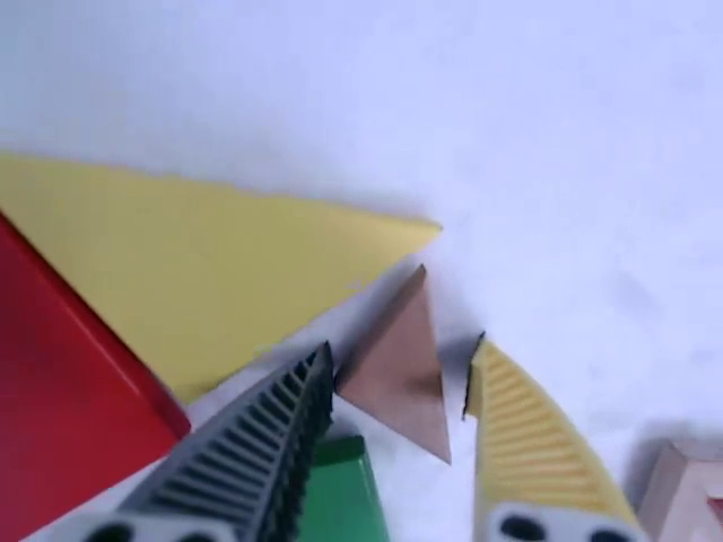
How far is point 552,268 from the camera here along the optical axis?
0.377 ft

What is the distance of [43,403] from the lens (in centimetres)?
11.0

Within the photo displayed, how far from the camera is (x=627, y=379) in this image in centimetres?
12.4

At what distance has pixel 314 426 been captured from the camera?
105 mm

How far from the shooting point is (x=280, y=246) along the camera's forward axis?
4.05 inches

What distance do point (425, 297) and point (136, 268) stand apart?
59mm

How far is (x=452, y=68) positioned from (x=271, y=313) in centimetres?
6.2

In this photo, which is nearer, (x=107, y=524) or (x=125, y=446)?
(x=107, y=524)

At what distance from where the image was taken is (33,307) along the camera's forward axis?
0.342 ft

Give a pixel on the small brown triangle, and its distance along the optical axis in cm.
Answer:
[401, 378], 11.2 cm

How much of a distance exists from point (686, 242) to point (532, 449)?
62 mm

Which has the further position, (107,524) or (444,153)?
(444,153)

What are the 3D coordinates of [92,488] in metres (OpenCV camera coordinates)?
(-0.061, 0.049, 0.116)

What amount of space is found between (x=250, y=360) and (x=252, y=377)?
0.040 feet

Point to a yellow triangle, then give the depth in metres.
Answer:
(205, 272), 0.104 metres

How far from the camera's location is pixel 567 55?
4.06 inches

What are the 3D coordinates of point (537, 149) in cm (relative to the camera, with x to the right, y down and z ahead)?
(3.7, -2.6, 10.8)

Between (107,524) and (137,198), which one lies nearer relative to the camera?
(107,524)

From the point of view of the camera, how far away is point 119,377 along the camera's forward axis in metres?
0.109
